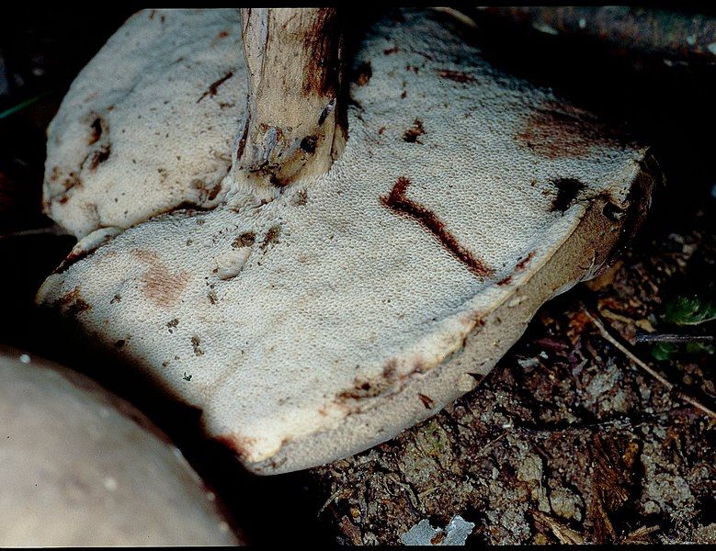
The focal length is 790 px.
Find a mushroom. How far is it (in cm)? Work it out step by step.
Position in the image: (355, 234)
Edges: (97, 335), (644, 147)
Span in pixels = √((644 - 97)² + (335 - 147)²) = 578 px
Real span ≈ 9.3 cm
Depth = focal length × real span / span in pixels = 790 × 9.3 / 578 = 12.7 cm
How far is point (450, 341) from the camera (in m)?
0.116
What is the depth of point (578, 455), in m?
0.158
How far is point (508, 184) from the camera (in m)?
0.127
